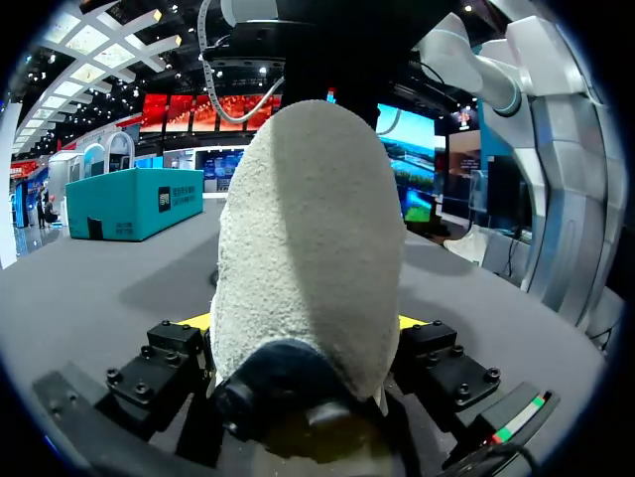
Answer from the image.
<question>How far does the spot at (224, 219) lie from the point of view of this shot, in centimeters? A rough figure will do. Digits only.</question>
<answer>6</answer>
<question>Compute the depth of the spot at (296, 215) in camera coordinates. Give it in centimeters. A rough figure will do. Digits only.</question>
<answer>5</answer>
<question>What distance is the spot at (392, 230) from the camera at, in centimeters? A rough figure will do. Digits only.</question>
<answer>6</answer>
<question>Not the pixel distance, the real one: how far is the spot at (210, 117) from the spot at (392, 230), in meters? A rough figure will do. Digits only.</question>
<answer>5.90</answer>
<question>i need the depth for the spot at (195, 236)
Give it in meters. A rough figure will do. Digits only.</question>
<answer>0.37</answer>
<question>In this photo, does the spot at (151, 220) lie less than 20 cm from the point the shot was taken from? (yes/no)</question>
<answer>No</answer>
